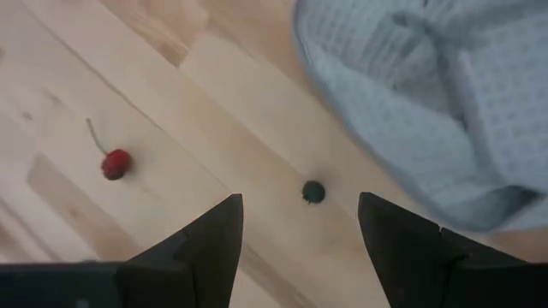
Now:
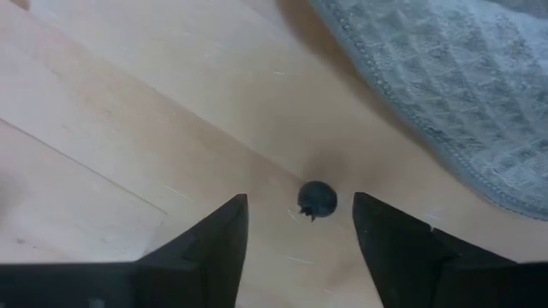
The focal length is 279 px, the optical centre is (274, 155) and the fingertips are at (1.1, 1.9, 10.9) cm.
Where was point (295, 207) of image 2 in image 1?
[299, 194]
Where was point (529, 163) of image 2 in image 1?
[450, 191]
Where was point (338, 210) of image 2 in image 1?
[326, 200]
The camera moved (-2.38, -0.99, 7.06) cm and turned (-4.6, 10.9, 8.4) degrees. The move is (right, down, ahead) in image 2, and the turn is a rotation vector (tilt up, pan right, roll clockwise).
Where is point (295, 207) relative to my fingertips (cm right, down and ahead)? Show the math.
In image 1: (299, 194)
Lens distortion: small
With the camera's turn undone = (299, 194) rotated by (4.6, -10.9, -8.4) degrees = (250, 171)
Parallax in x = 250 - 295 = -45 px
Pixels from centre = 250 - 274 = -24 px
Depth = (focal length * move right - pixels from centre * move ahead) / parallax = (279 * (-2.38) - (-24) * 7.06) / (-45) = (-664.02 - (-169.44)) / (-45) = -494.58 / (-45) = 11.0 cm
Right of the camera = (x - centre x) * depth / focal length = (295 - 274) * 11.0 / 279 = 0.8 cm
Down from the camera = (y - centre y) * depth / focal length = (207 - 155) * 11.0 / 279 = 2.1 cm
From the fingertips = (right, down, depth) - fingertips = (0.8, 2.1, 11.0) - (1.1, 1.9, 10.9) = (-0.3, 0.2, 0.1) cm
Between the fingers? yes
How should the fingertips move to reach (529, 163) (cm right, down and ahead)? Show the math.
In image 1: (450, 191)
Lens distortion: small
With the camera's turn undone = (450, 191) rotated by (4.6, -10.9, -8.4) degrees = (384, 146)
Parallax in x = 384 - 529 = -145 px
Pixels from centre = 384 - 274 = 110 px
Depth = (focal length * move right - pixels from centre * move ahead) / parallax = (279 * (-2.38) - 110 * 7.06) / (-145) = (-664.02 - 776.6) / (-145) = -1440.62 / (-145) = 9.9 cm
Right of the camera = (x - centre x) * depth / focal length = (529 - 274) * 9.9 / 279 = 9.0 cm
Down from the camera = (y - centre y) * depth / focal length = (163 - 155) * 9.9 / 279 = 0.3 cm
From the fingertips = (right, down, depth) - fingertips = (9.0, 0.3, 9.9) - (1.1, 1.9, 10.9) = (7.9, -1.6, -1.0) cm
Between the fingers? no
